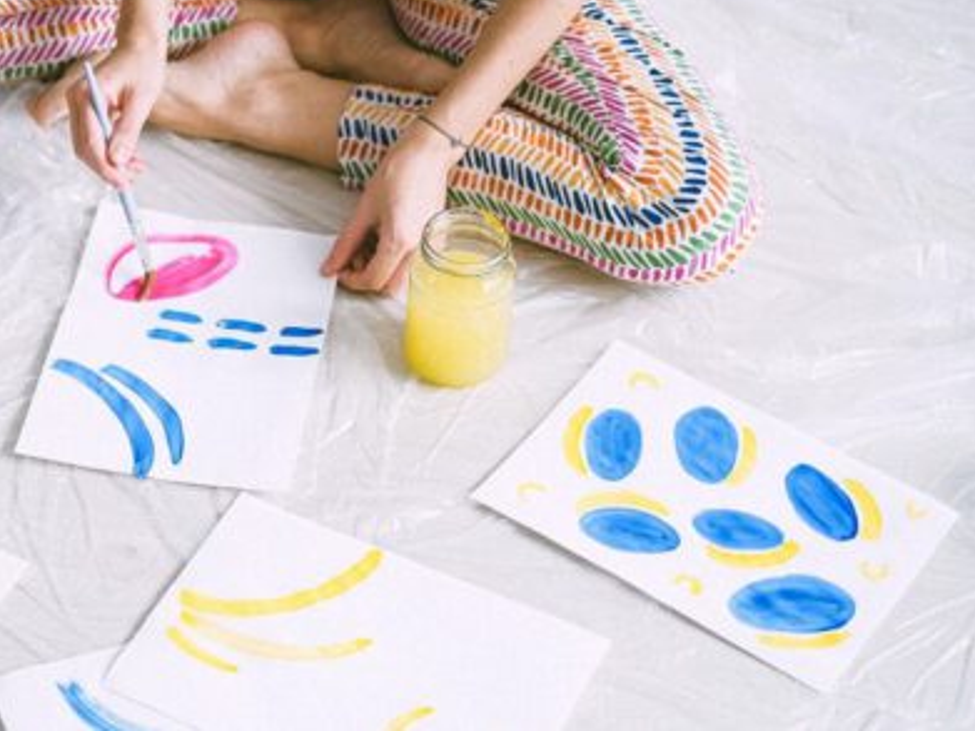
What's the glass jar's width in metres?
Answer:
0.07m
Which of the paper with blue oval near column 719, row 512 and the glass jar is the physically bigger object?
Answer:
the paper with blue oval
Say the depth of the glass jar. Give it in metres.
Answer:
1.56m
